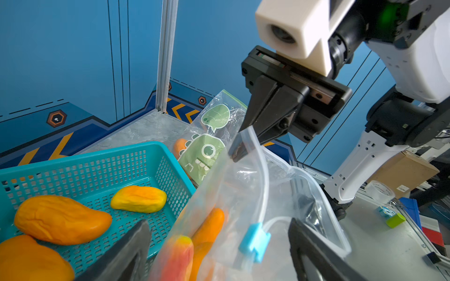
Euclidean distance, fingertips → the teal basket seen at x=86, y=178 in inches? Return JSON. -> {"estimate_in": 16.6}
